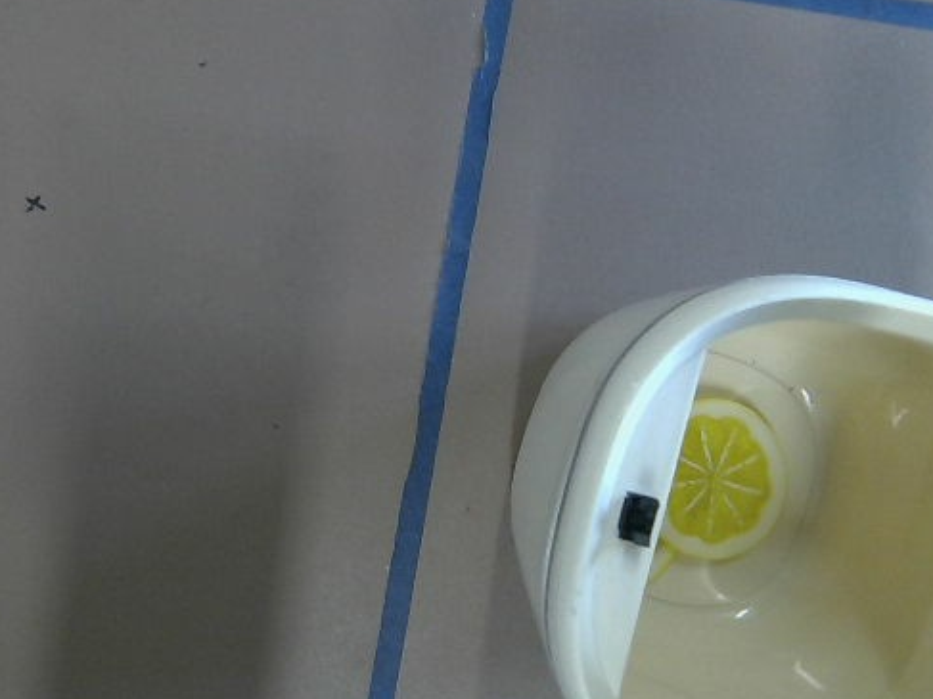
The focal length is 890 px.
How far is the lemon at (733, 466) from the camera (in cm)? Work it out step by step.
Real size ≈ 6.1 cm
Opposite edges: (710, 560), (748, 408)
Apparent size = √((748 - 710)² + (560 - 408)²) = 157 px
Depth = focal length · real size / apparent size = 890 · 6.1 / 157 = 34.6 cm
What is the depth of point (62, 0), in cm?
34.7
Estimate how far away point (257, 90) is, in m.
0.346
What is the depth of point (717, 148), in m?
0.343
